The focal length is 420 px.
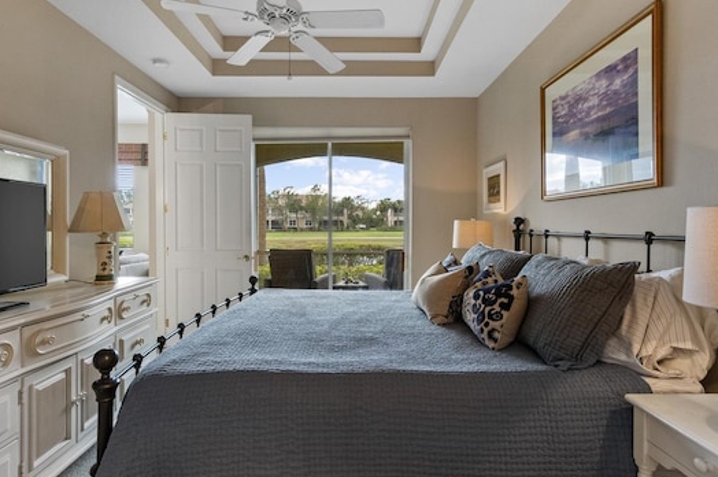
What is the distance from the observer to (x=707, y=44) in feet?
4.99

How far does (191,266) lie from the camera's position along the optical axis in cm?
411

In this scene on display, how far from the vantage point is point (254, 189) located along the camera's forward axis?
4698 millimetres

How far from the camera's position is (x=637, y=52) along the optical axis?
1.86 metres

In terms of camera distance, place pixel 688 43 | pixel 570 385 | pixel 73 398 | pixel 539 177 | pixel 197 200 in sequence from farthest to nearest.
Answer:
pixel 197 200
pixel 539 177
pixel 73 398
pixel 688 43
pixel 570 385

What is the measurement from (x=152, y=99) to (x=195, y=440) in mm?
3412

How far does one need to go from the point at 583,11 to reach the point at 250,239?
10.6 ft

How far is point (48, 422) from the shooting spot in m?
1.93

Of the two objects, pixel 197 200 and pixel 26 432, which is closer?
pixel 26 432

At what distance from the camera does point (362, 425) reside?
1276mm

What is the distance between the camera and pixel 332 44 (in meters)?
3.55

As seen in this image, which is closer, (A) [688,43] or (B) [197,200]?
(A) [688,43]

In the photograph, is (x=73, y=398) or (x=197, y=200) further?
(x=197, y=200)

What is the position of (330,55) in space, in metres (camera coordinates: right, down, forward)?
(-0.17, -1.14, 2.56)

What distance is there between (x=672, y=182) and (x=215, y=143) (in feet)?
12.0

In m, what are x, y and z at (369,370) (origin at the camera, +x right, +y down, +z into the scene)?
(0.03, 0.43, 1.39)

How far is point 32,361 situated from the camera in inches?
70.5

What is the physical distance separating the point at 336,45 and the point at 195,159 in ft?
5.75

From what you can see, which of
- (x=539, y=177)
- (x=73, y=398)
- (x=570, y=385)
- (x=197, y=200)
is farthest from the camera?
(x=197, y=200)

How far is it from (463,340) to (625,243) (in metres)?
0.97

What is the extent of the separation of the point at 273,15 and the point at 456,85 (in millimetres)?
2326

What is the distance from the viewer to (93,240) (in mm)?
2818

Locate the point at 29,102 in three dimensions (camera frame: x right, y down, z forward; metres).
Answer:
(-1.81, -0.75, 2.26)
